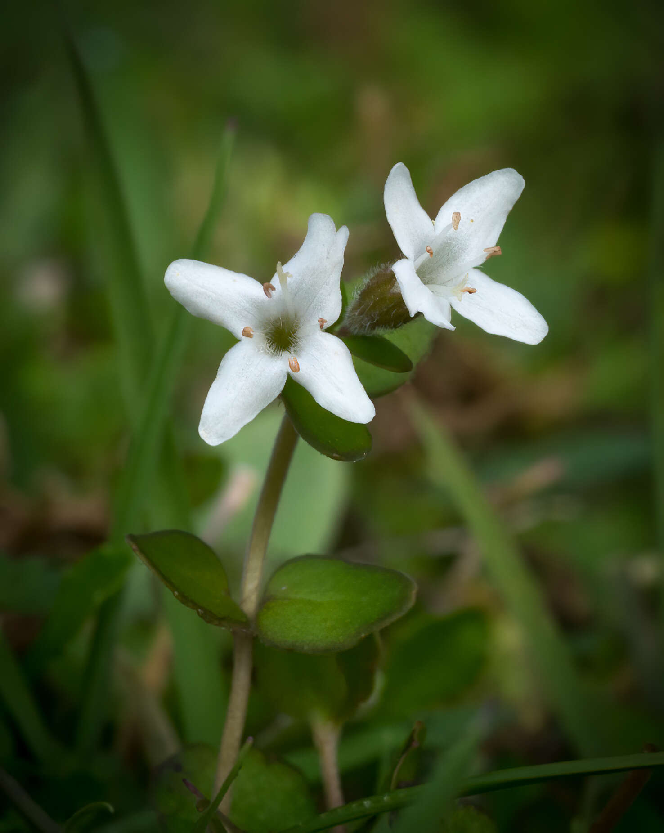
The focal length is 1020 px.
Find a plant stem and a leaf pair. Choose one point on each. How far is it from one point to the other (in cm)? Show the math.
Plant stem: pixel (251, 599), depth ≈ 5.0 cm
Leaf pair: pixel (290, 595), depth ≈ 4.9 cm
Gap across the image ≈ 0.2 cm
Depth gap = 5.0 - 4.9 = 0.1 cm
Total distance = sqrt(gap across the image^2 + depth gap^2) = sqrt(0.2^2 + 0.1^2) = 0.2 cm
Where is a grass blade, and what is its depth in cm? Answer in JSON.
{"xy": [512, 582], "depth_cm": 6.7}
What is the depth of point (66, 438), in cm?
9.0
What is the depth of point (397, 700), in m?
0.065
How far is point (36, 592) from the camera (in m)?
0.061
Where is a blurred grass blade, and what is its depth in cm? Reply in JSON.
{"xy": [168, 369], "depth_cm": 6.0}
